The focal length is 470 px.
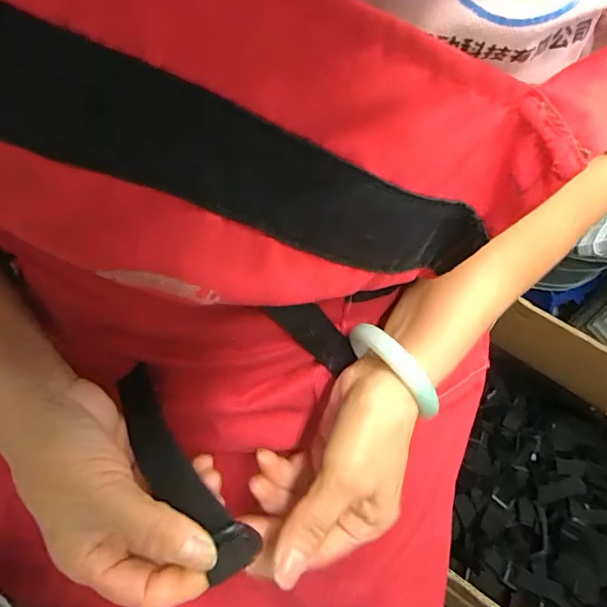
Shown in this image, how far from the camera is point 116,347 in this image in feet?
0.926

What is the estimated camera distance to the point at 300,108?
0.558 feet

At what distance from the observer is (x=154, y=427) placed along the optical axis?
0.864 ft

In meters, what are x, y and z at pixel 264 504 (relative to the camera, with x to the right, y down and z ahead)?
(-0.024, 0.125, 0.294)

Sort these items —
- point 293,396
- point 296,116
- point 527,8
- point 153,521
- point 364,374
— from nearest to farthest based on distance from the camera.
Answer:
point 527,8 < point 296,116 < point 153,521 < point 364,374 < point 293,396

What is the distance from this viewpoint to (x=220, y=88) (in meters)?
0.165

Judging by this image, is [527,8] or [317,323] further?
[317,323]

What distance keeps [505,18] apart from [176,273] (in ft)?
0.484

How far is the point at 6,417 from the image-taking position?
9.02 inches

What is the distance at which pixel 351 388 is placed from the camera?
27.6 cm

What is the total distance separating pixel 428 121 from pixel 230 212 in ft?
0.277

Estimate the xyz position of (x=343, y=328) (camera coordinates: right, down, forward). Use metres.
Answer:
(0.027, 0.017, 0.315)

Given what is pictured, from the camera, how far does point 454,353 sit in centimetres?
28.0

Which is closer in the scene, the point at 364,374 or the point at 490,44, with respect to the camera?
the point at 490,44

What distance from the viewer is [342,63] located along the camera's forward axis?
0.514 feet

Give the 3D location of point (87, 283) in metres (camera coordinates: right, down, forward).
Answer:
(-0.118, -0.011, 0.258)

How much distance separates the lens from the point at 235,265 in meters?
0.204

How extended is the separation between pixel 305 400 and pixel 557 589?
0.600 metres

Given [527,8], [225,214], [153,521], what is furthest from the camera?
[153,521]

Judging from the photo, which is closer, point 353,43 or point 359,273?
point 353,43

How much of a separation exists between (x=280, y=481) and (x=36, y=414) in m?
0.147

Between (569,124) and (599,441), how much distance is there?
827mm
